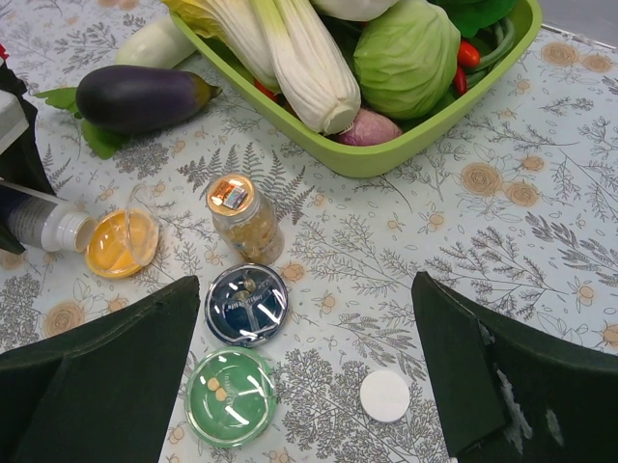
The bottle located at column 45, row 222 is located 29.4 cm from the end effector's fingertips.
